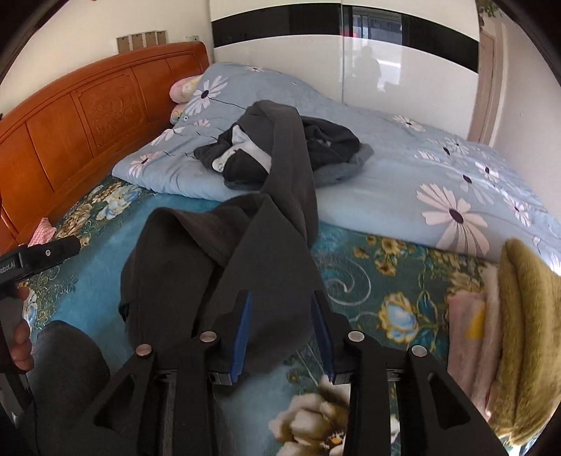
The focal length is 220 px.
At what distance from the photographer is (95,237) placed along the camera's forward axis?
475 millimetres

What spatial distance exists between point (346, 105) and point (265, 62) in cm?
78.8

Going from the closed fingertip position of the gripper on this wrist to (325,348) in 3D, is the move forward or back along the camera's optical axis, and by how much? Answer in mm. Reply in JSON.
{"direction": "back", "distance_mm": 52}

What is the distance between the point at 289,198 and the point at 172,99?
46.74 inches

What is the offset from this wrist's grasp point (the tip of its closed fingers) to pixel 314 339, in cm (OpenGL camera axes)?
(4.9, -10.3, -14.7)

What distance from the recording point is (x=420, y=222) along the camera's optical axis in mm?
361

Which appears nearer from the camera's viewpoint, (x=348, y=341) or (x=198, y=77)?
(x=348, y=341)

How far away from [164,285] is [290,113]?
0.41 metres

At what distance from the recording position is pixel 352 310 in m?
0.30

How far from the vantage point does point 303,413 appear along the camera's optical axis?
0.20 m

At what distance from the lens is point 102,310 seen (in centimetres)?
31.4

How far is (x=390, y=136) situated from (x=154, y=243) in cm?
88.8

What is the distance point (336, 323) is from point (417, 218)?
0.39m

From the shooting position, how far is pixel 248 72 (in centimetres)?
82.8

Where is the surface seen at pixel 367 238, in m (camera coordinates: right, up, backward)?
(0.175, 0.004, -0.400)

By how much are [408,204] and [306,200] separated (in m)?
0.23

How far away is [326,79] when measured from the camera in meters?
1.22

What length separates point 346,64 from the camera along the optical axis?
1080 millimetres

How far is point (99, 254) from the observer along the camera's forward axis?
0.43 meters

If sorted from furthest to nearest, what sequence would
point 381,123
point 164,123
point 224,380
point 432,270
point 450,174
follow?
point 164,123 > point 381,123 > point 450,174 > point 432,270 > point 224,380

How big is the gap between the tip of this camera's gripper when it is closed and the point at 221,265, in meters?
0.15

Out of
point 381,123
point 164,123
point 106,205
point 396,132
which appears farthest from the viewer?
point 164,123

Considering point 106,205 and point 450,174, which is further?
point 106,205

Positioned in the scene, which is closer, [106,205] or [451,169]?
[451,169]

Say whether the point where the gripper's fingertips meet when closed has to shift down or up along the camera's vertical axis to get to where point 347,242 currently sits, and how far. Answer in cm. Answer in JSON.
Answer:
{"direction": "up", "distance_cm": 3.2}

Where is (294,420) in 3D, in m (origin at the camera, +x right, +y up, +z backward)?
(0.019, -0.220, -0.194)

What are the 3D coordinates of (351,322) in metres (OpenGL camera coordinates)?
(0.106, -0.121, -0.287)
